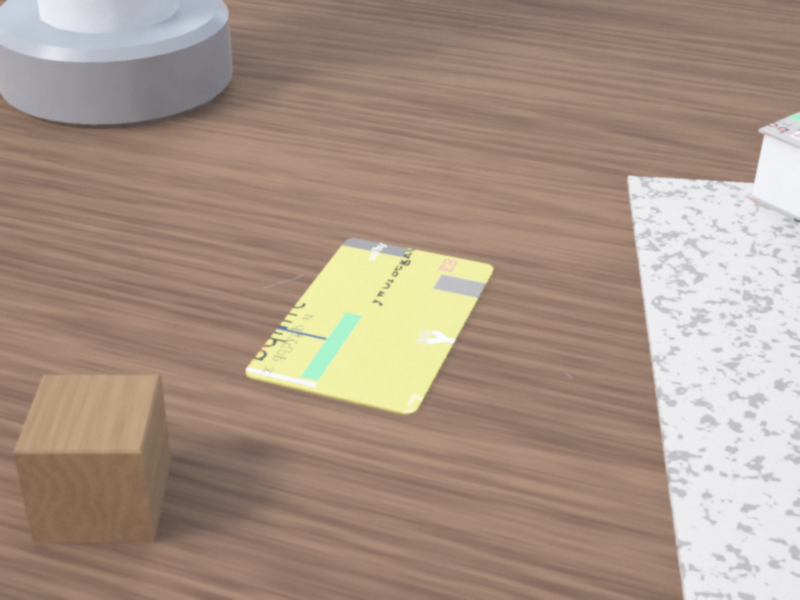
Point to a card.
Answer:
(374,326)

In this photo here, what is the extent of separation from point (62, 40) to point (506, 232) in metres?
0.200

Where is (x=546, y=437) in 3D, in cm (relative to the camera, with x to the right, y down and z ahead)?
(4.1, 3.9, 33.1)

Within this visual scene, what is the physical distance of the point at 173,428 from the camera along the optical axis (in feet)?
1.089

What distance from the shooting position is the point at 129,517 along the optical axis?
0.290m

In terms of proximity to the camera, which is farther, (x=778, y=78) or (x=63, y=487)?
(x=778, y=78)

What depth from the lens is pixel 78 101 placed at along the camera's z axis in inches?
18.91

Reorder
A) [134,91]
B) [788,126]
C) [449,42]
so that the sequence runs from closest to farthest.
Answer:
[788,126] < [134,91] < [449,42]

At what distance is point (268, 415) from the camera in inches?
13.28

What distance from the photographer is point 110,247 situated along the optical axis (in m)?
0.412

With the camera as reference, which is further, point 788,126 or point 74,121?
point 74,121

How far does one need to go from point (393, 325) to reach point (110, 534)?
0.388 feet

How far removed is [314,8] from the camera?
0.614 metres

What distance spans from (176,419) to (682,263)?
18.1 cm

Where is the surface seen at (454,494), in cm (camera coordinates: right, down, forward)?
(1.4, 5.1, 31.1)

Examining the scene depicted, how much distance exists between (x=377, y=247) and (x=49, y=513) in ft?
0.536

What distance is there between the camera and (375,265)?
1.325 feet

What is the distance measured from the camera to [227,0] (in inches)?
24.50
